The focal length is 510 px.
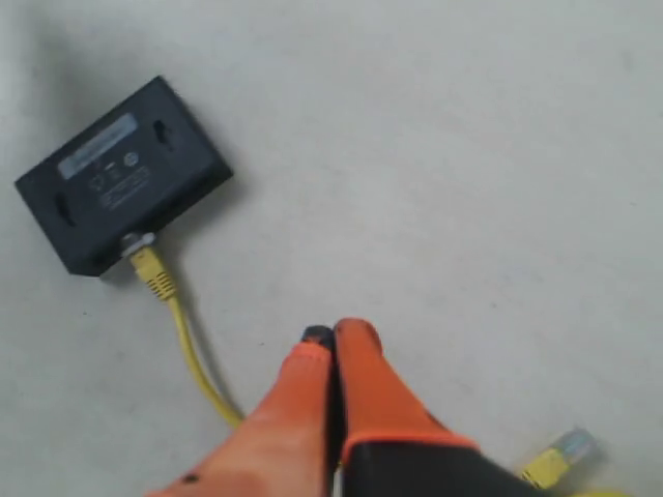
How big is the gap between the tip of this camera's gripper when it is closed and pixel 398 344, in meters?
0.121

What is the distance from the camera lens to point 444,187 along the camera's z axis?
24.5cm

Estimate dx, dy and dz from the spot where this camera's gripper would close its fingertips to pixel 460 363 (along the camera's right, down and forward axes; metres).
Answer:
(0.057, 0.028, 0.111)

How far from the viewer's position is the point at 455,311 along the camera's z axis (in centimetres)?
23.5

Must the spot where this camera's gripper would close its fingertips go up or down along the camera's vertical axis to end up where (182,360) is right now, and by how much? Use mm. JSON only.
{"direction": "down", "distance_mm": 30}

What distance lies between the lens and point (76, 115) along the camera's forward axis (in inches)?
10.63

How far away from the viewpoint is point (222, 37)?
269mm

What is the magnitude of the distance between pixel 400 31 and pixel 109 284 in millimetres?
193

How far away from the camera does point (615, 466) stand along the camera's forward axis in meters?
0.218

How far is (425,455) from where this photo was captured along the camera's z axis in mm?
69

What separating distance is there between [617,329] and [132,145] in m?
0.234

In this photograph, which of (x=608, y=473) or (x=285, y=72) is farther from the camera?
(x=285, y=72)

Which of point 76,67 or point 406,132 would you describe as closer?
point 406,132

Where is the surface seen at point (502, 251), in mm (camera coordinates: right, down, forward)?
(80, 11, 238)

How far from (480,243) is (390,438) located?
0.178 meters

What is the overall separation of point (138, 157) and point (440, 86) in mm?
149

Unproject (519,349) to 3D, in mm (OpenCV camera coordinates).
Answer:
(85, 55, 230)

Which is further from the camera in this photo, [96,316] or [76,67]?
[76,67]

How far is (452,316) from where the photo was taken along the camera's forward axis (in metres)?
0.235

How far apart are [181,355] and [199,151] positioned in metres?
0.097

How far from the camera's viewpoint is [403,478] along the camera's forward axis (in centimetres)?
6.3

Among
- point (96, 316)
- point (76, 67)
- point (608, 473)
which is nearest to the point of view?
point (608, 473)

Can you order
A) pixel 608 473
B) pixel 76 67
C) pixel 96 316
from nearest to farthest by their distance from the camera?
pixel 608 473 < pixel 96 316 < pixel 76 67

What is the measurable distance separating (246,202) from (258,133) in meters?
0.036

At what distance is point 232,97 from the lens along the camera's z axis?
0.263 m

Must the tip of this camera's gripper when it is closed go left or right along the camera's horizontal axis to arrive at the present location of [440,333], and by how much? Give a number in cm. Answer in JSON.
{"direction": "right", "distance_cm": 4.9}

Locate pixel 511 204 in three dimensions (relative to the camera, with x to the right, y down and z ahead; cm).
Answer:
(8.5, -1.1, 24.1)
